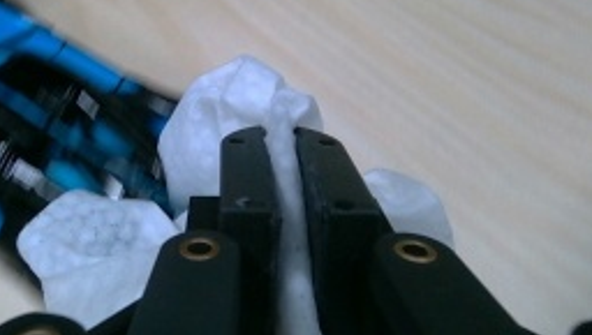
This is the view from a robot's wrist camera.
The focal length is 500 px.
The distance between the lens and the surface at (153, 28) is 187 mm.
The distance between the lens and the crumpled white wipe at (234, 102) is 86 mm.
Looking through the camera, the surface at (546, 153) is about 172 mm away.
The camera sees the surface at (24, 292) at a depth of 134 mm.
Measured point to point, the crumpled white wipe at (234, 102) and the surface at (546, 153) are 124 mm apart.
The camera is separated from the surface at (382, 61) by 187 mm.
